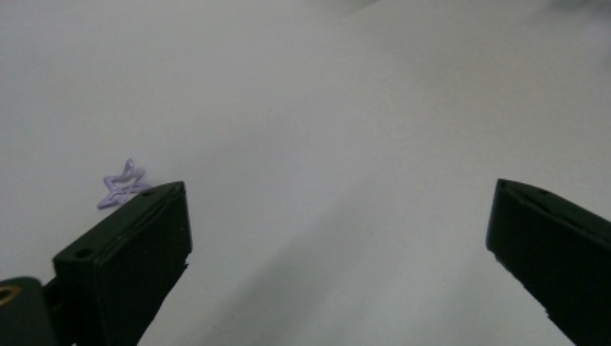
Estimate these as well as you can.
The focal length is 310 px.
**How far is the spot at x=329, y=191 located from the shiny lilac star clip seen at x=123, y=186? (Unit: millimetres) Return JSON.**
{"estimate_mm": 113}

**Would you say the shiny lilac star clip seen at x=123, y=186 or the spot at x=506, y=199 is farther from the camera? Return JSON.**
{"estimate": "shiny lilac star clip seen at x=123, y=186"}

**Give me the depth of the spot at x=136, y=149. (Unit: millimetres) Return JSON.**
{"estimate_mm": 185}

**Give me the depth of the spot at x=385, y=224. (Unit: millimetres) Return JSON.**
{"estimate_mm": 167}

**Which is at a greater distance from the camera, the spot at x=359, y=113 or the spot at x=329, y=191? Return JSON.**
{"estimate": "spot at x=359, y=113"}

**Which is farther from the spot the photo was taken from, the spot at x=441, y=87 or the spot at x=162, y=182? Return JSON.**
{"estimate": "spot at x=441, y=87"}

